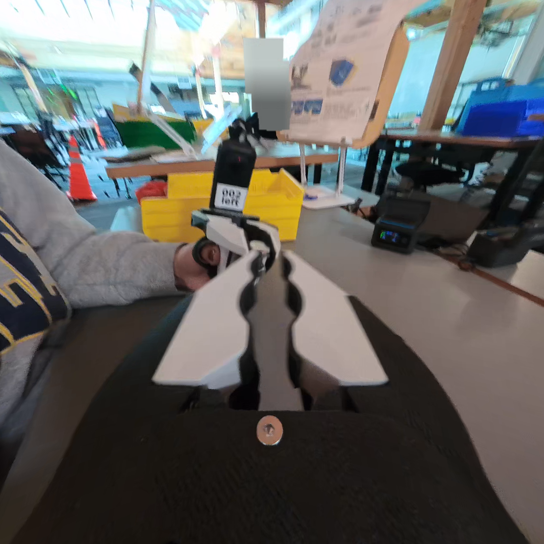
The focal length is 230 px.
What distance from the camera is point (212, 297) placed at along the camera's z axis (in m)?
0.095

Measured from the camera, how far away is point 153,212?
1.266 feet

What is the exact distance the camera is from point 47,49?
4225 mm

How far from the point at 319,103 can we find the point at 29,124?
4921 millimetres

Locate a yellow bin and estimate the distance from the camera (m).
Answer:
(176, 214), 0.396 m

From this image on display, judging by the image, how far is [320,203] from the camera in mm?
671

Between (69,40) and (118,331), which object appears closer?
(118,331)

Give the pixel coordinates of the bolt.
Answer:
(262, 270)

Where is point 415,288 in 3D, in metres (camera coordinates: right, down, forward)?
(0.214, 0.025, 0.341)

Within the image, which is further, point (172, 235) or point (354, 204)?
point (354, 204)

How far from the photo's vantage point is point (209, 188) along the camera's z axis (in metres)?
0.567

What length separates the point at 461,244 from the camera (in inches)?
17.65

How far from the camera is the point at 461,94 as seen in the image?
341.1 centimetres

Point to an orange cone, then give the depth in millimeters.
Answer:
(78,173), 2806 millimeters

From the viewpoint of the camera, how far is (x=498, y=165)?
114.30 inches

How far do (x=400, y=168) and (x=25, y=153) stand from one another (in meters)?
4.933

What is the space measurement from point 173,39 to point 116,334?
274.51 inches

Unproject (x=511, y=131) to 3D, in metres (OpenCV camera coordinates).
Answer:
(1.319, -0.770, 1.255)

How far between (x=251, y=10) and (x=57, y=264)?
739.1 cm

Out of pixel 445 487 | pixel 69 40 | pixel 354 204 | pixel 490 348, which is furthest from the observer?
pixel 69 40
